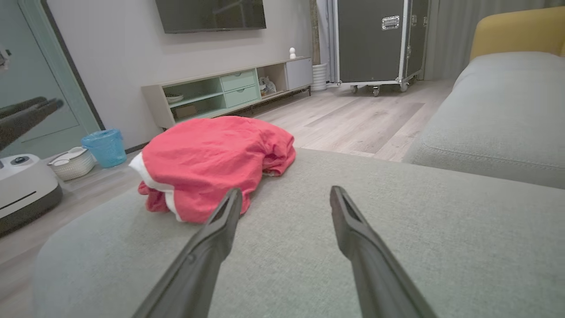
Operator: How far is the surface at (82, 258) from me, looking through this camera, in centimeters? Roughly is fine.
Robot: roughly 28 cm
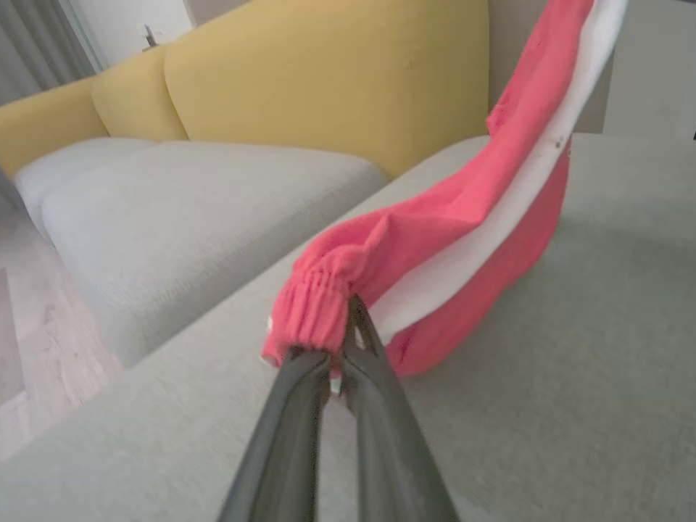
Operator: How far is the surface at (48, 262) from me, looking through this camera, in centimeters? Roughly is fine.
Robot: roughly 150 cm
